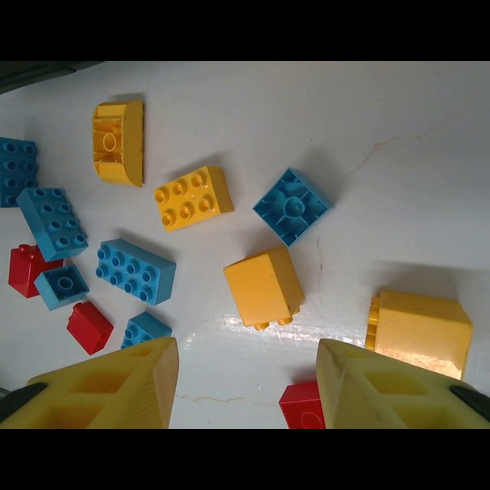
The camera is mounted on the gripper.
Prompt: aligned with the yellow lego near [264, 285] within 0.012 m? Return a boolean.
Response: False

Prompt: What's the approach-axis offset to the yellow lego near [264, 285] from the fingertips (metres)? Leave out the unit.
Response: 0.074

